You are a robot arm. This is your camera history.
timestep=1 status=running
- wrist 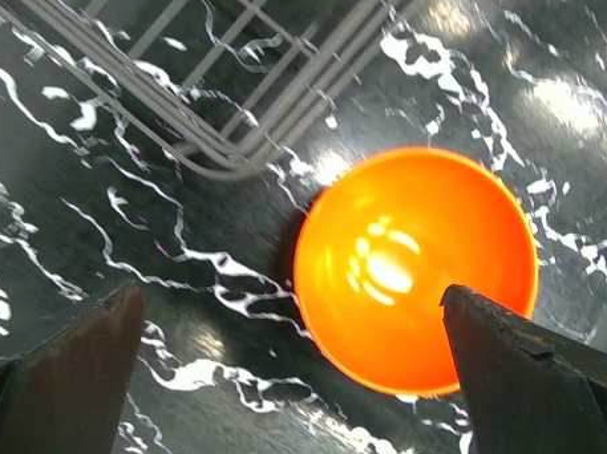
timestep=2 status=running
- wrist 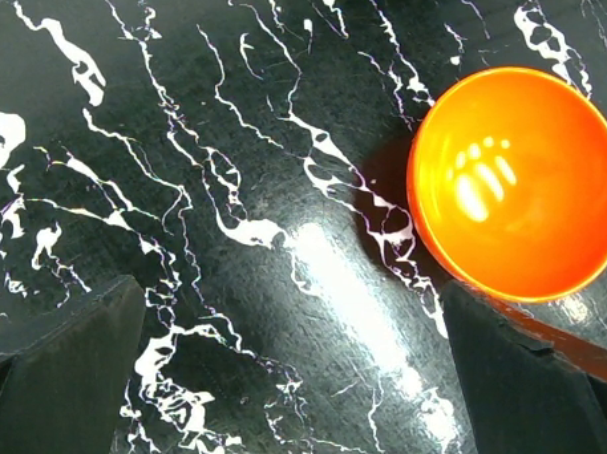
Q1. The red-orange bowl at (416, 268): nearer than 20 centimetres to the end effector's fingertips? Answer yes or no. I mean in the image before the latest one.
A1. yes

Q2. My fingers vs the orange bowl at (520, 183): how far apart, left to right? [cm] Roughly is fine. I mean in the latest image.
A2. For the orange bowl at (520, 183): 12 centimetres to the right.

